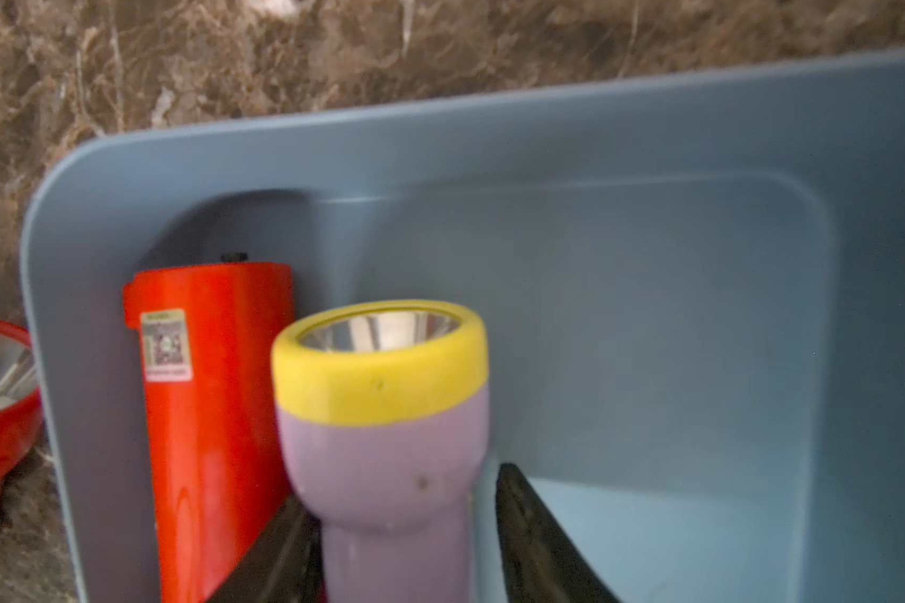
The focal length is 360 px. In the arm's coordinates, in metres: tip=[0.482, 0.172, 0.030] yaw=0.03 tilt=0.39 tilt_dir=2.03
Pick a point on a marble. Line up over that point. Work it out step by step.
Marble: at (50, 59)
Spot straight below the gripper: (419, 458)
Error right in the picture ≈ -0.119 m
Error up in the picture ≈ 0.114 m
Picture right, in the arm's axes = (cos(yaw), sin(yaw)) = (cos(0.03), sin(0.03)) = (1.000, 0.030)
Picture up, in the arm's axes = (-sin(yaw), cos(yaw)) = (-0.030, 1.000)
Move = error right × picture right + error up × picture up = -0.119 × (1.000, 0.030) + 0.114 × (-0.030, 1.000) = (-0.122, 0.110) m
New position = tip + move = (0.482, 0.172) + (-0.122, 0.110) = (0.360, 0.282) m
Length of the move = √((-0.122)² + 0.110²) = 0.164 m
Lined up to begin with (within 0.02 m)? 0.164 ≥ 0.02, so no
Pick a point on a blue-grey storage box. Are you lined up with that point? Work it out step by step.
Blue-grey storage box: at (671, 231)
Spot straight below the gripper: (419, 458)
Error right in the picture ≈ 0.064 m
Error up in the picture ≈ 0.064 m
Picture right, in the arm's axes = (cos(yaw), sin(yaw)) = (cos(0.03), sin(0.03)) = (1.000, 0.030)
Picture up, in the arm's axes = (-sin(yaw), cos(yaw)) = (-0.030, 1.000)
Move = error right × picture right + error up × picture up = 0.064 × (1.000, 0.030) + 0.064 × (-0.030, 1.000) = (0.062, 0.066) m
New position = tip + move = (0.482, 0.172) + (0.062, 0.066) = (0.544, 0.238) m
Length of the move = √(0.062² + 0.066²) = 0.091 m
Lined up (within 0.02 m)? 0.091 ≥ 0.02, so no
